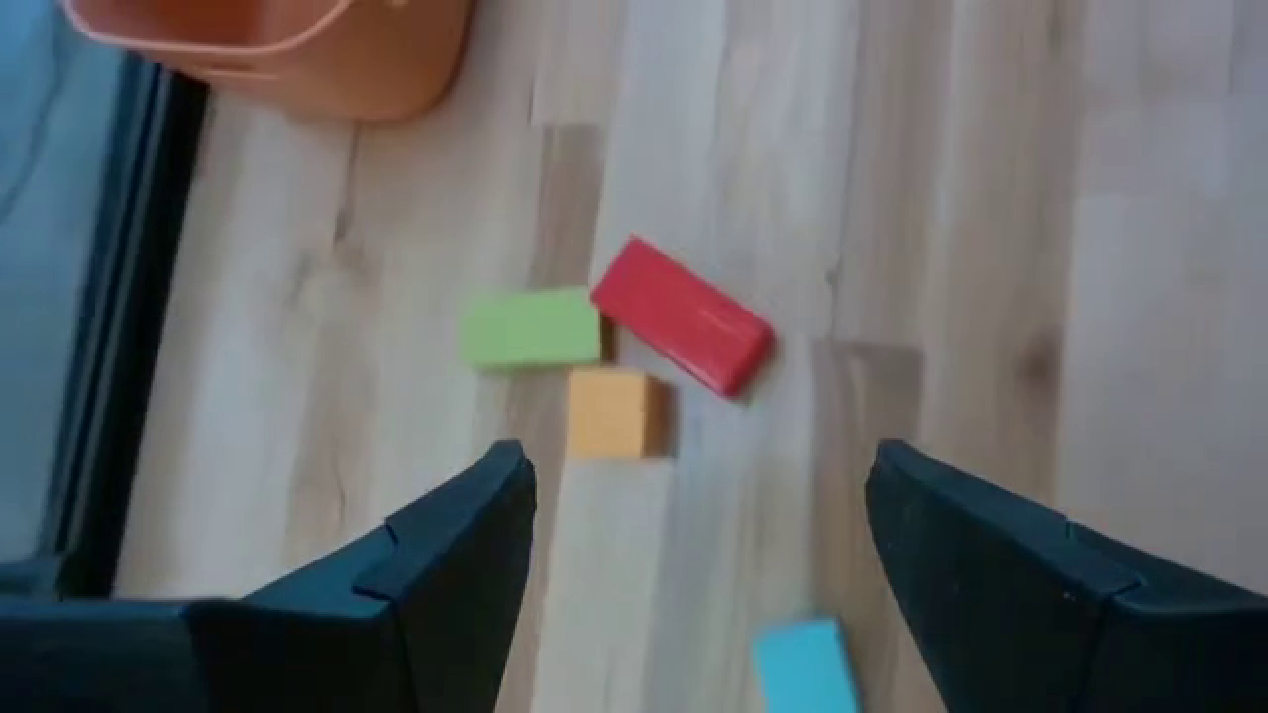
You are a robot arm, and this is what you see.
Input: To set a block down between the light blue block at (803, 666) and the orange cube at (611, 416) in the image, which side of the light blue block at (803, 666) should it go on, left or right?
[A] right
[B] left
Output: B
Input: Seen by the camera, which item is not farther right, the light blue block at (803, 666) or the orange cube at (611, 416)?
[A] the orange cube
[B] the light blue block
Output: A
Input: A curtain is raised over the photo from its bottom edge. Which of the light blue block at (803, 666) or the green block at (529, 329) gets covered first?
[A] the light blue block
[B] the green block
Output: A
